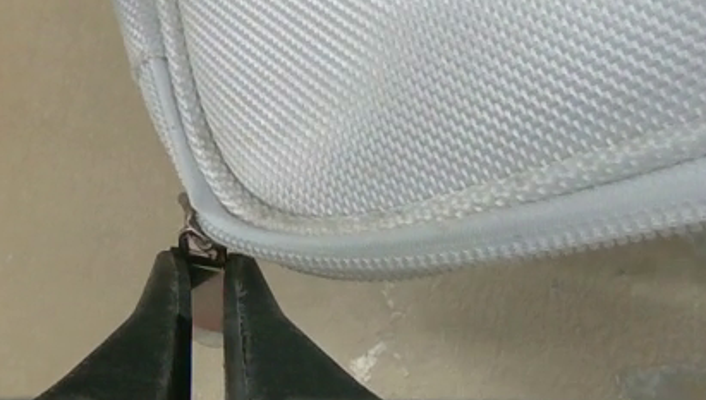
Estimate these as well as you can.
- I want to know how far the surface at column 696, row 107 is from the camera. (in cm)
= 9.7
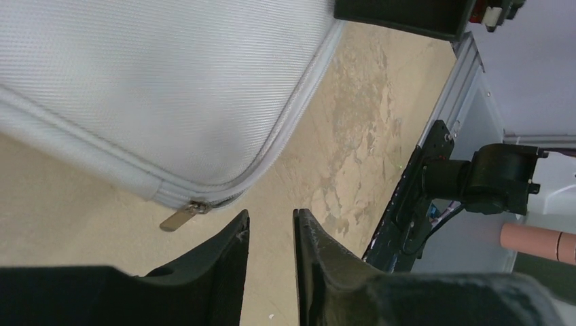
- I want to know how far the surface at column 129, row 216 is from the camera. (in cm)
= 22.4
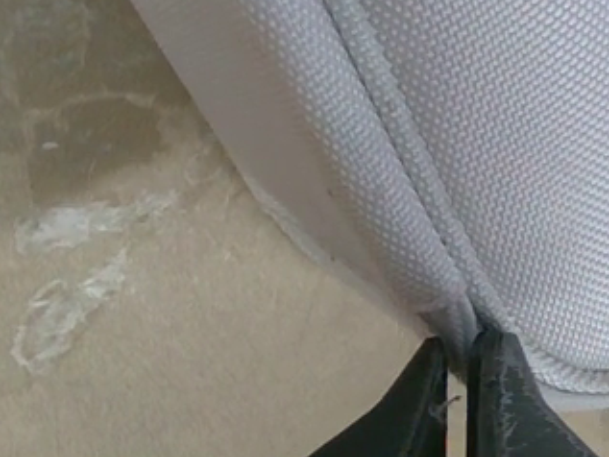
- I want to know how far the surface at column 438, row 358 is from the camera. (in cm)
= 13.2
